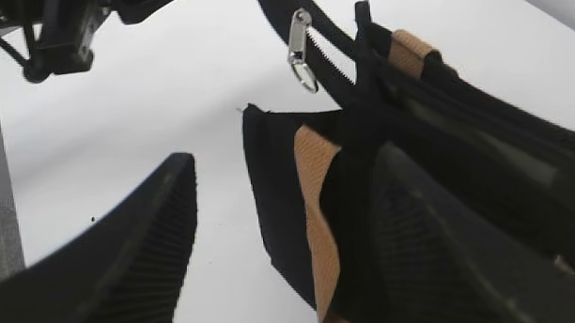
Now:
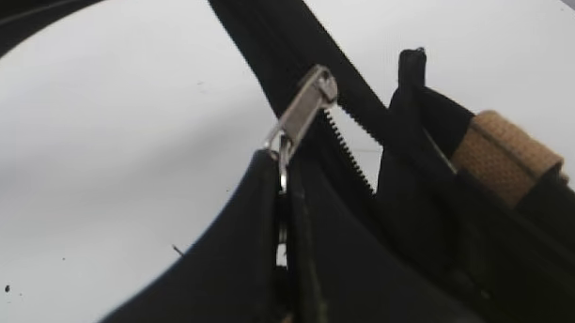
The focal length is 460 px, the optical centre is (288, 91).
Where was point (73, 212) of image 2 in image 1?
[142, 163]
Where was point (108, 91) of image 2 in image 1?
[159, 80]
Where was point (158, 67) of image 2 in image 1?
[195, 60]
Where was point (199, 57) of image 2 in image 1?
[225, 51]
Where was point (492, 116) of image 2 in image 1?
[401, 32]
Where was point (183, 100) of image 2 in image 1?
[216, 81]
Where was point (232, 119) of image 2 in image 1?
[253, 91]
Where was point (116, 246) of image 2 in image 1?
hidden
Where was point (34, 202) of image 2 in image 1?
[112, 159]
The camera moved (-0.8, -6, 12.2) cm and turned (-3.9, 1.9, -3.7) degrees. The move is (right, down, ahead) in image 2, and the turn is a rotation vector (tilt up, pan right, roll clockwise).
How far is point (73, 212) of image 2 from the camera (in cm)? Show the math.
In image 1: (142, 163)
Lens distortion: small
Corrected for the turn = (142, 163) rotated by (3.9, -1.9, 3.7) degrees = (123, 122)
Shift in y = 122 - 212 = -90 px
Pixels from centre = 122 - 91 = 31 px
Depth = (focal length * move down - pixels from centre * move ahead) / shift = (460 * (-6) - 31 * 12.2) / (-90) = (-2760 - 378.2) / (-90) = -3138.2 / (-90) = 34.9 cm
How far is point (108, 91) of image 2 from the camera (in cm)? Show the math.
In image 1: (159, 80)
Lens distortion: small
Corrected for the turn = (159, 80) rotated by (3.9, -1.9, 3.7) degrees = (144, 39)
Shift in y = 39 - 91 = -52 px
Pixels from centre = 39 - 91 = -52 px
Depth = (focal length * move down - pixels from centre * move ahead) / shift = (460 * (-6) - (-52) * 12.2) / (-52) = (-2760 - (-634.4)) / (-52) = -2125.6 / (-52) = 40.9 cm
